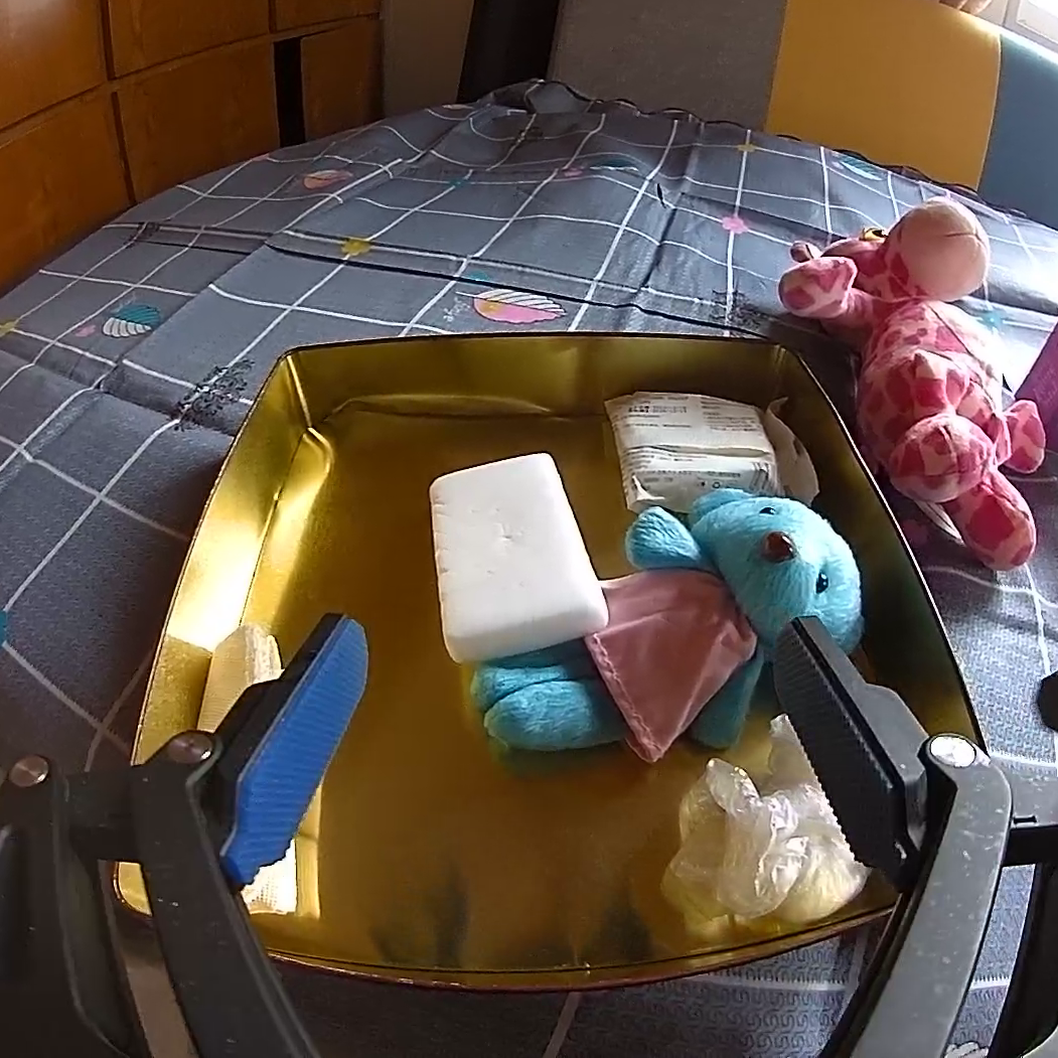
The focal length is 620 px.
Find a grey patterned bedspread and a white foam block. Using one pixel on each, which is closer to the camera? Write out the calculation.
Grey patterned bedspread: at (258, 260), depth ≈ 47.4 cm
White foam block: at (520, 587), depth ≈ 21.7 cm
Comparison: 21.7 < 47.4
Closer: white foam block
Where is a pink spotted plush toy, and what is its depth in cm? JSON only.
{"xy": [939, 428], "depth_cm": 24.2}
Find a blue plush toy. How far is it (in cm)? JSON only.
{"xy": [683, 651], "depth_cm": 20.4}
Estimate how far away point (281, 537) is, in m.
0.275
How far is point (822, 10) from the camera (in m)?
0.749
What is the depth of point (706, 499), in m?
0.260
